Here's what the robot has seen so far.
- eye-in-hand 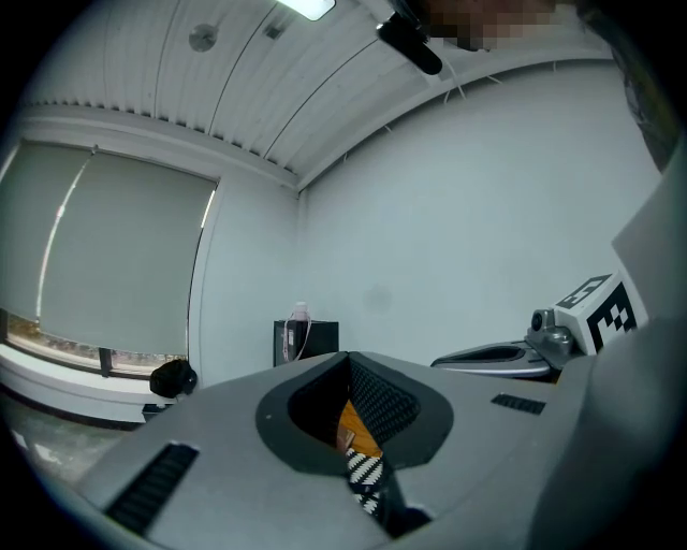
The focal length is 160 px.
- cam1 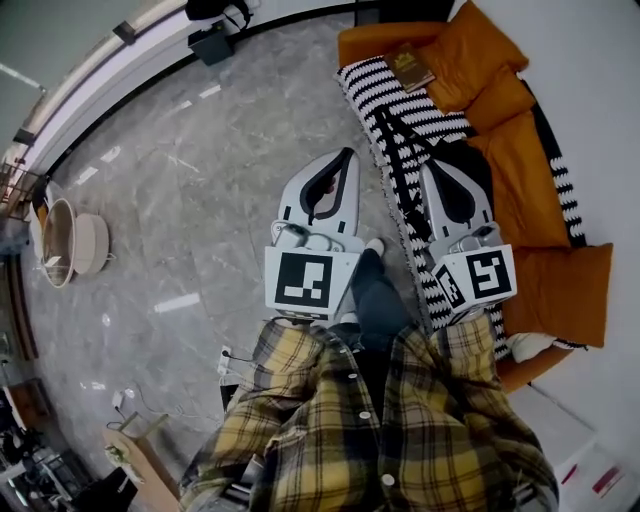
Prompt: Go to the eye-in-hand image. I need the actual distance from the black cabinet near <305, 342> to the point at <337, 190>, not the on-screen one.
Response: My estimate is 1.48 m.

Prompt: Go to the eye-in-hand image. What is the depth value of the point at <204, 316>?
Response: The depth is 1.11 m.

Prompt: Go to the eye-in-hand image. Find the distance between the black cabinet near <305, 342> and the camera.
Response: 1.04 m.

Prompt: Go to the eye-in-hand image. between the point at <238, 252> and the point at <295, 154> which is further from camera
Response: It would be the point at <295, 154>.

